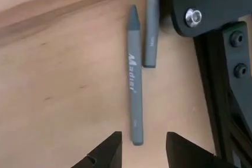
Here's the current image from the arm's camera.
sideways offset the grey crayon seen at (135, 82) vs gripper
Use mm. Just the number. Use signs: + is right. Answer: -6
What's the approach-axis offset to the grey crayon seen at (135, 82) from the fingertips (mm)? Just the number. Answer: 15
